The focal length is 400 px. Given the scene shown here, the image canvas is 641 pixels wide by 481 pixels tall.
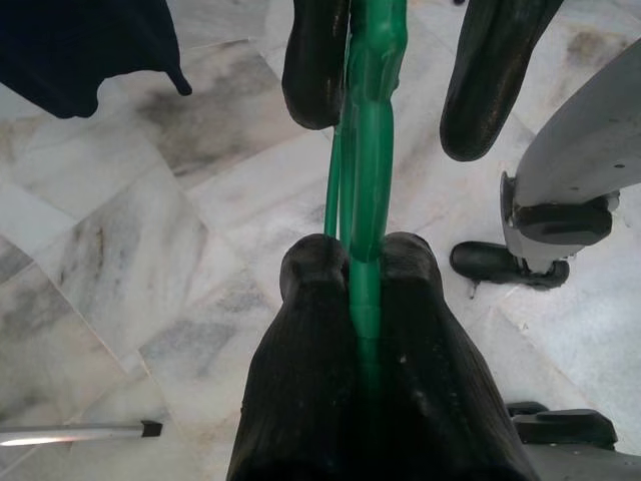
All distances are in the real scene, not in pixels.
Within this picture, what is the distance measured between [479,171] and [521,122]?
134 mm

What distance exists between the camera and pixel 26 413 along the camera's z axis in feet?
2.51

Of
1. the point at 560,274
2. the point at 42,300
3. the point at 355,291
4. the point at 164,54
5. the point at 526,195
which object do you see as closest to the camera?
the point at 355,291

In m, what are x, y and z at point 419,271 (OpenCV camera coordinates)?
(0.018, 0.005, 0.074)

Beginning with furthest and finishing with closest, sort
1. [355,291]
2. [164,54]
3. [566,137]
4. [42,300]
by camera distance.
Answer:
[42,300] > [164,54] > [566,137] > [355,291]

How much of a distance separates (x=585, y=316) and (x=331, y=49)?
2.377 feet

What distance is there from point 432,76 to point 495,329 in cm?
51.1

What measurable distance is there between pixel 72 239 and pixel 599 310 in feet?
3.32

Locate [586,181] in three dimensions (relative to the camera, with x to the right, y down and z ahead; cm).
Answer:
(19.7, -4.7, 29.7)

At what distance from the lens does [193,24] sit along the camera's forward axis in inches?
37.32

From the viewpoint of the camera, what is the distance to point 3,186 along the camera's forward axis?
915 mm

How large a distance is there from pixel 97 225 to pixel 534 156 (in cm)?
83.8

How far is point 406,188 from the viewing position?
2.489 ft

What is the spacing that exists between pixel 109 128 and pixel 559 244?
927mm

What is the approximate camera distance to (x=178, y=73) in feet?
2.57

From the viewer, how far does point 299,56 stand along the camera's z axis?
8.9cm

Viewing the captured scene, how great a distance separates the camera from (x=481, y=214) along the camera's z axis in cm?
71.9

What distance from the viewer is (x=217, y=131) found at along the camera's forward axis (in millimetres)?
864

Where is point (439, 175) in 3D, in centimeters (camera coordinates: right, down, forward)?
(21.9, -13.0, 75.4)

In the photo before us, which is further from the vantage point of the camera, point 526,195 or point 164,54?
point 164,54

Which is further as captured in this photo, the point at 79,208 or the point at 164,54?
the point at 79,208

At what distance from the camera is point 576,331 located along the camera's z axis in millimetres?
647
